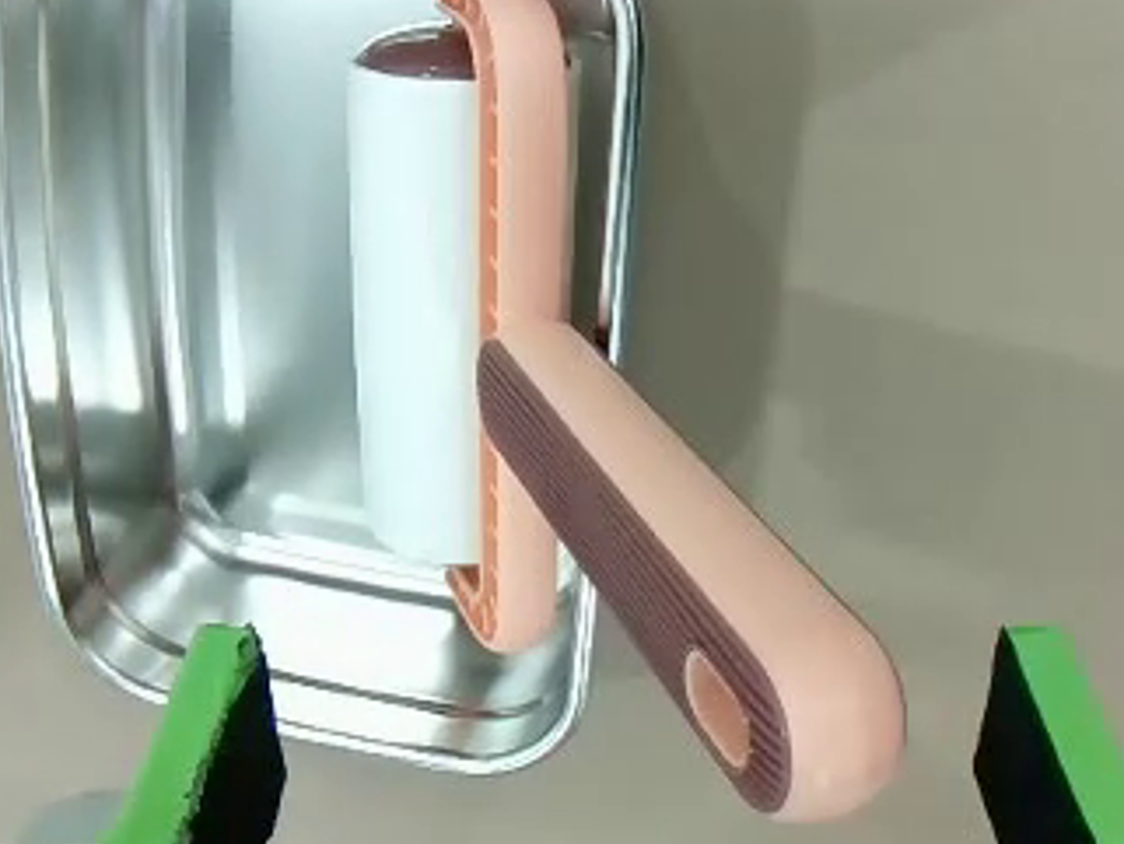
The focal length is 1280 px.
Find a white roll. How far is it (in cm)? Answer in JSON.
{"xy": [411, 92], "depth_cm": 22.0}
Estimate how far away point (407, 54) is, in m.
0.227
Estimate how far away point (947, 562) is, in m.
0.293
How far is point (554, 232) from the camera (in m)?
0.217
